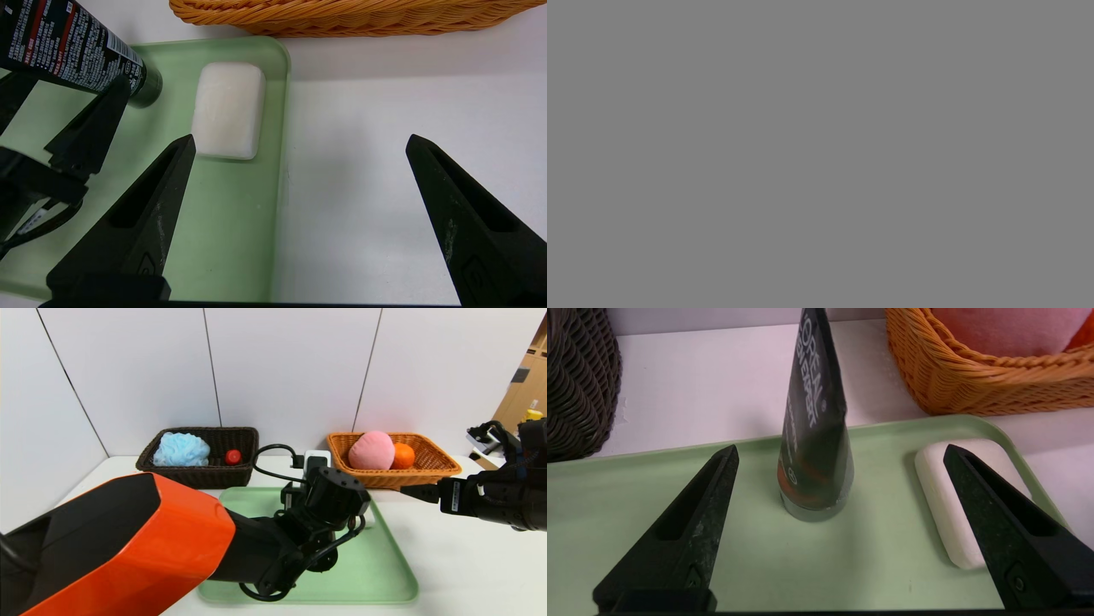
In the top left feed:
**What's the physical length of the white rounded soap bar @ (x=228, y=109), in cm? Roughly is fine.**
About 9 centimeters, I think.

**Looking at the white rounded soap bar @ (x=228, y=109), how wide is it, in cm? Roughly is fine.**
About 6 centimeters across.

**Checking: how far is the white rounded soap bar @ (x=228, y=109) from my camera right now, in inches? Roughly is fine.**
Estimated at 9 inches.

